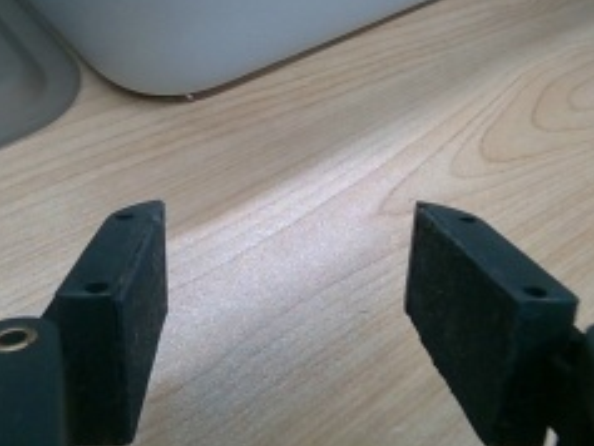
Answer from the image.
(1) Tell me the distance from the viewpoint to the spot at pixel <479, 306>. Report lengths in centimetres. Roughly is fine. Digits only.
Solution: 8
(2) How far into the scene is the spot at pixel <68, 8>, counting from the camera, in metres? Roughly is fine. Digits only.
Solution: 0.15
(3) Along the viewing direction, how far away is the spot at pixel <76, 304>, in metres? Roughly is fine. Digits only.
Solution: 0.07
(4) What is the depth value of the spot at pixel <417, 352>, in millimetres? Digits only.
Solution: 134
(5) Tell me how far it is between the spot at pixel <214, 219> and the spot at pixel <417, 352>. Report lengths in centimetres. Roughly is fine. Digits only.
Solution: 6
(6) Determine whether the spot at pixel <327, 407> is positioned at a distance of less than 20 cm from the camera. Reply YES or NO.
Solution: YES
